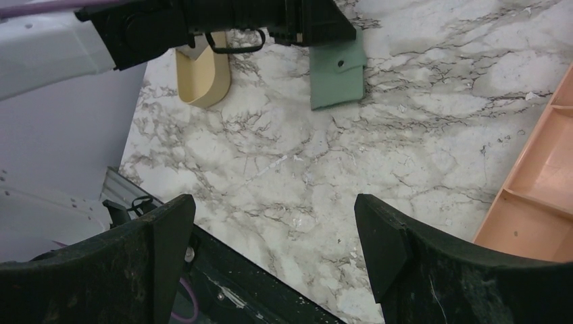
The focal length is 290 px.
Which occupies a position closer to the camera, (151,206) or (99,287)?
(99,287)

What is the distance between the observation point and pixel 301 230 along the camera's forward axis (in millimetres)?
416

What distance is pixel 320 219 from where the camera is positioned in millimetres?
401

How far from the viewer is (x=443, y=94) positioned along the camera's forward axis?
1.090 ft

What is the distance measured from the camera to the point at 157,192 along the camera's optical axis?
616 mm

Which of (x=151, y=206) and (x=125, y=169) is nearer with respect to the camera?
(x=151, y=206)

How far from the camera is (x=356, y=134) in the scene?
15.19 inches

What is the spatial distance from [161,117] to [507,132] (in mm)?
610

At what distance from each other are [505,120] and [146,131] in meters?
0.656

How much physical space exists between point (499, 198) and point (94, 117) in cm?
78.3

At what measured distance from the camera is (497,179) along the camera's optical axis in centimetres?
29.6

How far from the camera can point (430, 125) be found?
33.7 cm

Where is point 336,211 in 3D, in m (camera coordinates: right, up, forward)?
(0.064, -0.063, 0.389)

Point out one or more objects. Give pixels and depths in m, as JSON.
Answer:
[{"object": "card holder", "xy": [336, 77], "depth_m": 0.397}]

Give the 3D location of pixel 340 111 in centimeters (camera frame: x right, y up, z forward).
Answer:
(7.1, 7.2, 40.2)

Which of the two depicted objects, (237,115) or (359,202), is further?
(237,115)

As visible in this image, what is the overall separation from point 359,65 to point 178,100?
1.299 feet

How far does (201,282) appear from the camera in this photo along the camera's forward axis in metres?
0.507
